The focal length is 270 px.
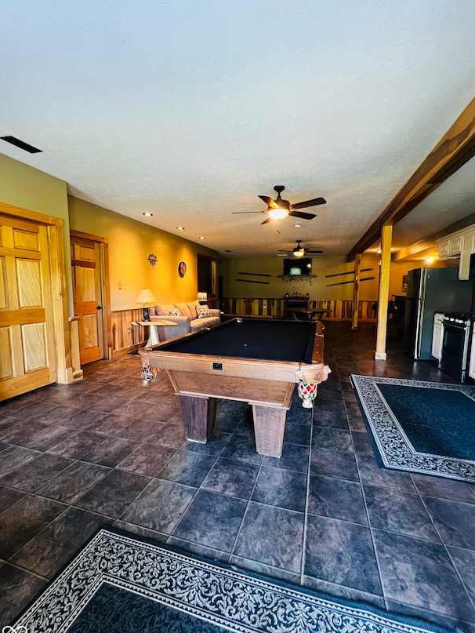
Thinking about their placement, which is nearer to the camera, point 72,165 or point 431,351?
point 72,165

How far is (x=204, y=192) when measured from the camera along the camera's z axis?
13.0 ft

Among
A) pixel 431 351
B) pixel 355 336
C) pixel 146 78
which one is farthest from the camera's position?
pixel 355 336

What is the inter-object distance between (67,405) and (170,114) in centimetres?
312

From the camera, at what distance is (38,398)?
332 centimetres

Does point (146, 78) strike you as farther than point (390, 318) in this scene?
No

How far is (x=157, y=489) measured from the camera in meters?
1.81

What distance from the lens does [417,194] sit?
136 inches

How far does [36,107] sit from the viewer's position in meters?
2.16

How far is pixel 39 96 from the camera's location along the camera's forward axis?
80.0 inches

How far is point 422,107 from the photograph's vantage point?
205 cm

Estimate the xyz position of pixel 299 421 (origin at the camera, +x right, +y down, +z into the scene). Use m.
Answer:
(0.64, 1.08, 2.82)

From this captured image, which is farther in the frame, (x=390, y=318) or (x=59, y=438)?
(x=390, y=318)

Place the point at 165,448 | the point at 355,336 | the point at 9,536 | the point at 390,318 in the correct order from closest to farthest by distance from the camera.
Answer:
the point at 9,536
the point at 165,448
the point at 355,336
the point at 390,318

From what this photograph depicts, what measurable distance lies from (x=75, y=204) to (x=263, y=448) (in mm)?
4443

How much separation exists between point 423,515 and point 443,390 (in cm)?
257

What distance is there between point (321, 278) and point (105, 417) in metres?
9.93

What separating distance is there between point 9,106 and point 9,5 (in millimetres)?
987

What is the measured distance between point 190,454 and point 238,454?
1.27ft

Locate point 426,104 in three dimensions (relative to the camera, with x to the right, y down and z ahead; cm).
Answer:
(141, -157, 202)

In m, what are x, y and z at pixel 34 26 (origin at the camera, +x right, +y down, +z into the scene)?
(-1.09, -1.56, 1.49)

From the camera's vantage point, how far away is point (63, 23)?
1.46m

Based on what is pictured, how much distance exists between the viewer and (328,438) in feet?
8.13
